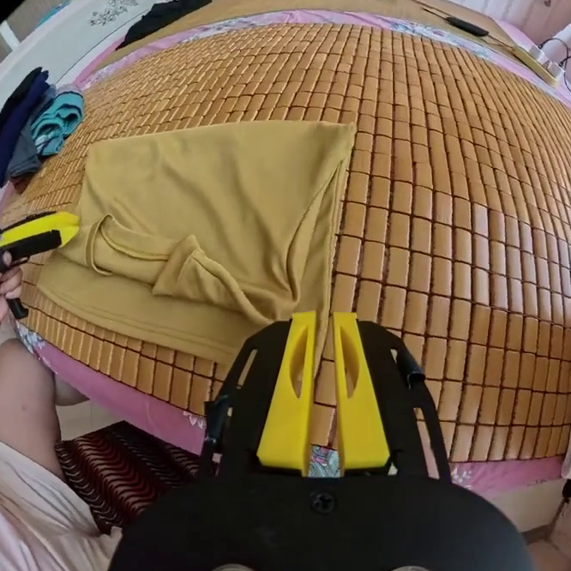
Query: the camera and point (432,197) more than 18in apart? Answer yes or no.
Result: no
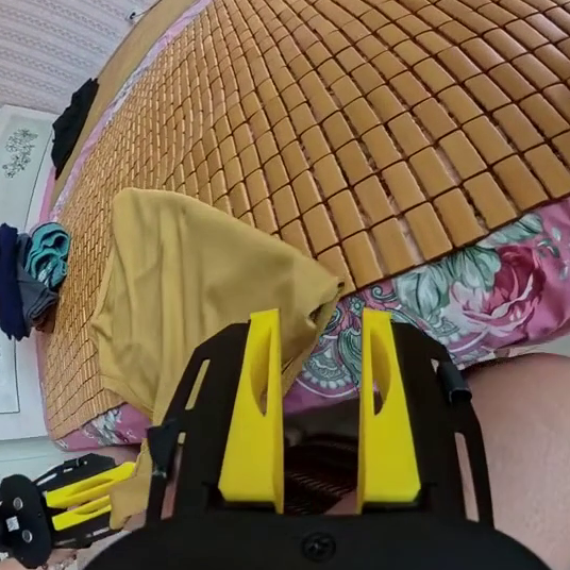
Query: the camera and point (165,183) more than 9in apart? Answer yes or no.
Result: yes
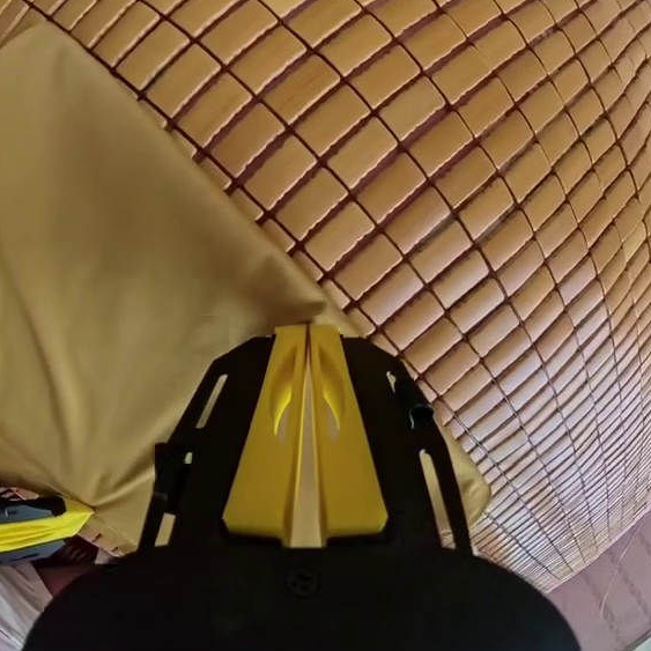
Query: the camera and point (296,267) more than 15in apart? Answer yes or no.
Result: no
